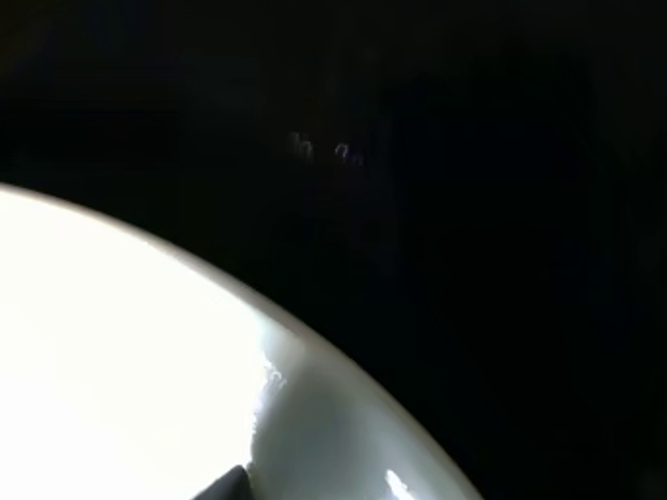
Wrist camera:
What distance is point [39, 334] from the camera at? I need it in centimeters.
11.0 cm
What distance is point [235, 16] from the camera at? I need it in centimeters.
9.7 cm
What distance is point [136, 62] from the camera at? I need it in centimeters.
10.2 cm
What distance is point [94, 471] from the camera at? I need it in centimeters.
11.1 cm
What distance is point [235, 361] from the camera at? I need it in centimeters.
10.1 cm
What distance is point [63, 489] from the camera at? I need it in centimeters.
11.3 cm
